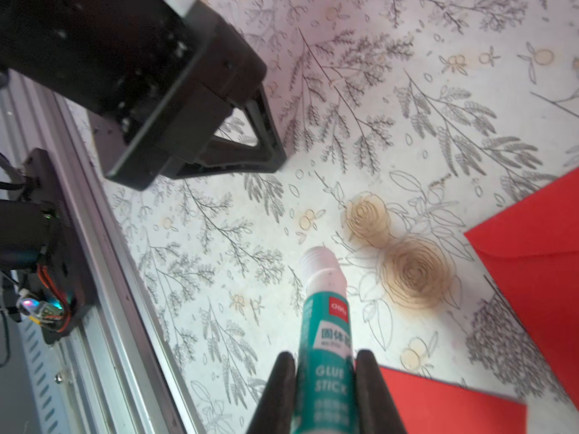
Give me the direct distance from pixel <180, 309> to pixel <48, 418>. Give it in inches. 6.9 inches
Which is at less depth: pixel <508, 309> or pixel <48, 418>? pixel <508, 309>
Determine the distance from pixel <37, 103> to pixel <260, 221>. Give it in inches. 13.3 inches
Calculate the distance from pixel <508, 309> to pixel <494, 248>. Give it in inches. 1.1 inches
